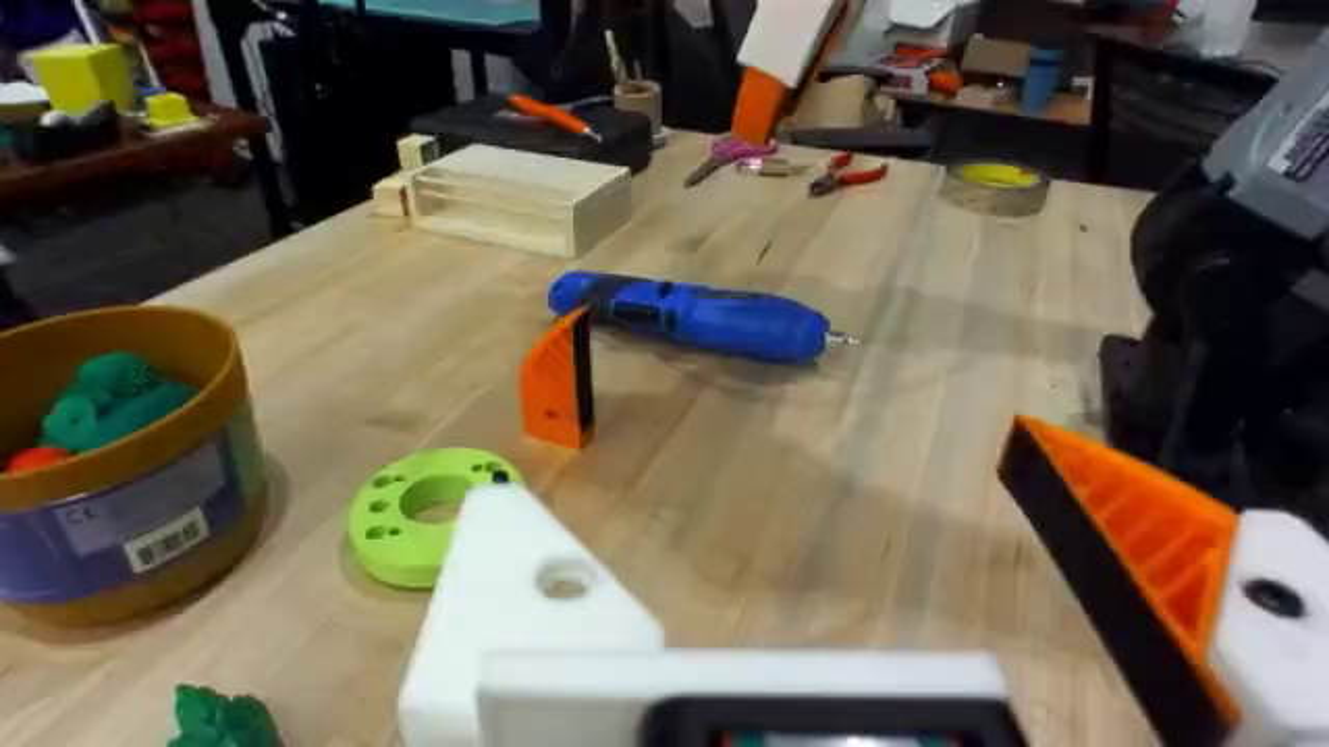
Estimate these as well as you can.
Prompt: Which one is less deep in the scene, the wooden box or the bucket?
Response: The bucket

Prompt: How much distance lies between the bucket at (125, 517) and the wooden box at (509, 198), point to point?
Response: 44.7 cm

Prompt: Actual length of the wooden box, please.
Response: 21.3 cm

